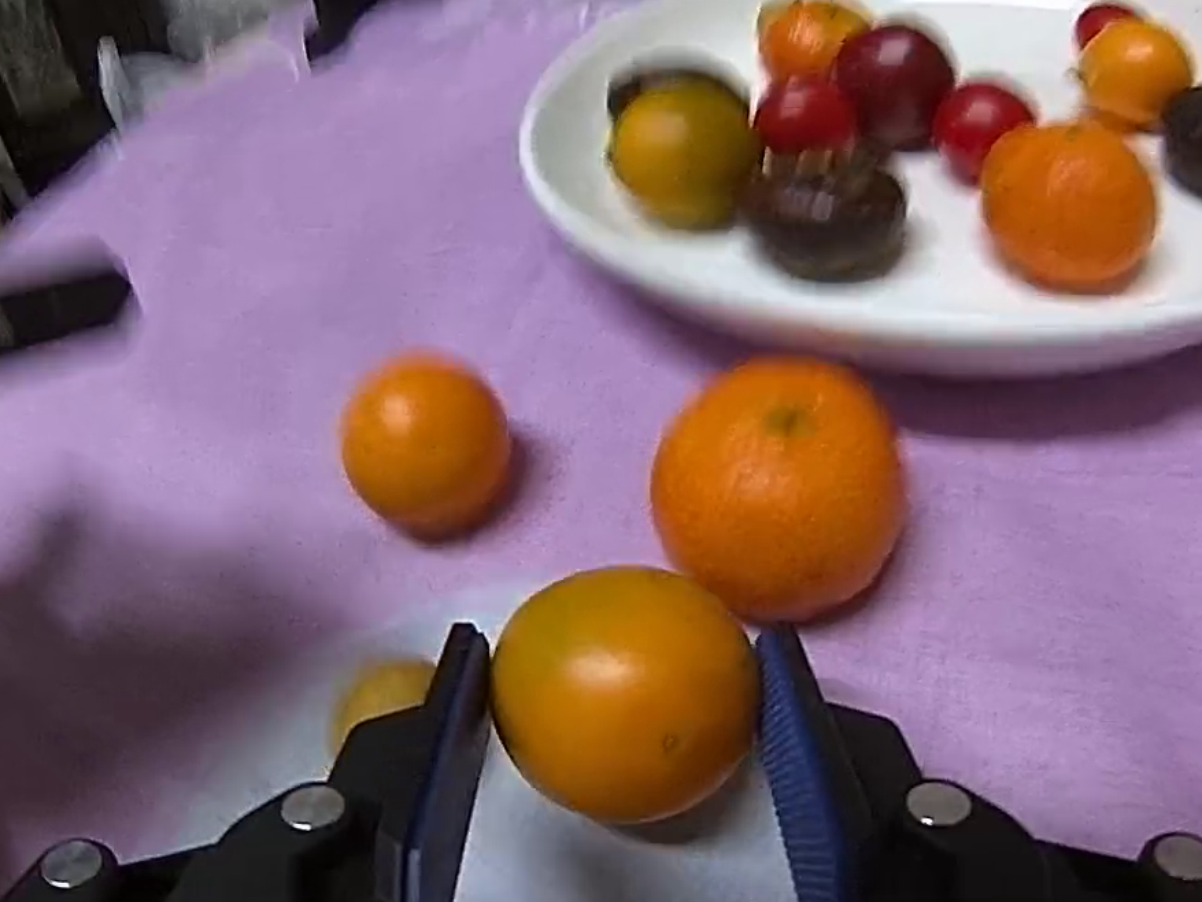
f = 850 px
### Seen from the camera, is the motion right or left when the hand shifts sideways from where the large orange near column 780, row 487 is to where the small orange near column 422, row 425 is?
Left

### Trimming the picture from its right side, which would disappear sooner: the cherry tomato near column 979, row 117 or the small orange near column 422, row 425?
The cherry tomato

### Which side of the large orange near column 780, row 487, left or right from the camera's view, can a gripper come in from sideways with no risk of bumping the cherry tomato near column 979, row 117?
Left

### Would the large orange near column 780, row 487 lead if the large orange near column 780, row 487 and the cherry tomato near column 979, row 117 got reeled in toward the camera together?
Yes

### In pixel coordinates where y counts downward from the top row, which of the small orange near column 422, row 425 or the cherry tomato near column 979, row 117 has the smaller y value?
The cherry tomato

